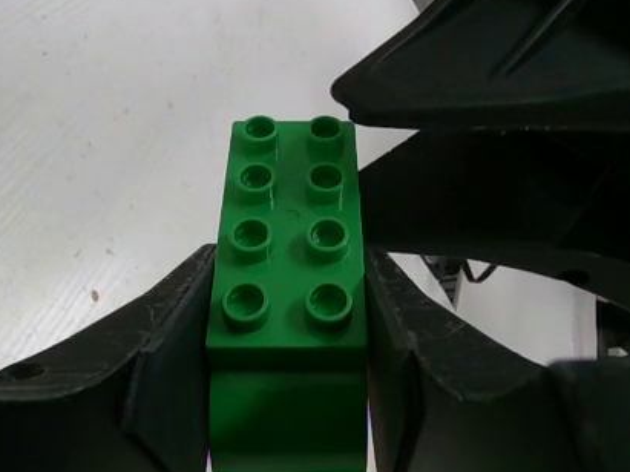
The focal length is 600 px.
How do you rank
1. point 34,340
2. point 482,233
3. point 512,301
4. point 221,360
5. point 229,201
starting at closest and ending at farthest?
point 221,360
point 229,201
point 482,233
point 34,340
point 512,301

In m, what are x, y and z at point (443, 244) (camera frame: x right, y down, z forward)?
(0.034, 0.002, 0.161)

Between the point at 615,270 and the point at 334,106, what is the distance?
0.38 meters

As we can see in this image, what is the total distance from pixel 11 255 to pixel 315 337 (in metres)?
0.21

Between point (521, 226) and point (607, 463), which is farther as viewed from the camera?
point (521, 226)

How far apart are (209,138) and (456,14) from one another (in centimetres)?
27.3

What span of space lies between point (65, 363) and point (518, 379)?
0.06 meters

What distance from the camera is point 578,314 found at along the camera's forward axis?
40.61 inches

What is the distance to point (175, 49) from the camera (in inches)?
14.95

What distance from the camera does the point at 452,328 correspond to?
9.2cm

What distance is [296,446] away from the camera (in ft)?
0.39

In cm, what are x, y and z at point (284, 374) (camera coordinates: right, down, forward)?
(-0.6, 2.7, 11.8)

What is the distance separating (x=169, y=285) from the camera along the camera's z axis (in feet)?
0.38

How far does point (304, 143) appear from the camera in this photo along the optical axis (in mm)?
149

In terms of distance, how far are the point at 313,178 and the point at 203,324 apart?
4.5 centimetres

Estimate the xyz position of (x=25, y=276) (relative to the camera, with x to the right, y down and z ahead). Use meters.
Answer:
(-0.133, 0.018, 0.276)

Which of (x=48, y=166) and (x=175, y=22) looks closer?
(x=48, y=166)

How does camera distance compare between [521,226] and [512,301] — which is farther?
[512,301]

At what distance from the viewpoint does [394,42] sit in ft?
0.43

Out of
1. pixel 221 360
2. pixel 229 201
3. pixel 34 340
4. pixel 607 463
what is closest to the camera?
pixel 607 463

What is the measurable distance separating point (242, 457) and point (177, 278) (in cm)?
3.7

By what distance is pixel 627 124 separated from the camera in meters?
0.13

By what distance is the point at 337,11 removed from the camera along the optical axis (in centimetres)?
56.5
